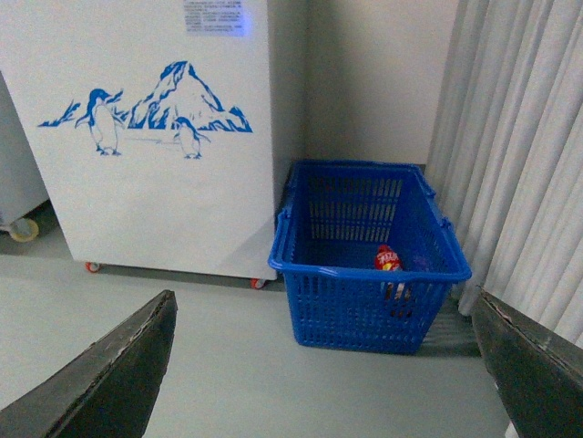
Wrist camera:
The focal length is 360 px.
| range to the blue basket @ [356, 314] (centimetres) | 70.2 |
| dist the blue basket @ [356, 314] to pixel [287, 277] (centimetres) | 16.5 |
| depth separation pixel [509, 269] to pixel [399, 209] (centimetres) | 32.0 |
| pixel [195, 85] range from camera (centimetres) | 63.0 |
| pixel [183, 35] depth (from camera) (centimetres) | 58.9 |
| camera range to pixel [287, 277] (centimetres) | 64.5 |
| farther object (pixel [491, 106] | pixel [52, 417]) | pixel [491, 106] |
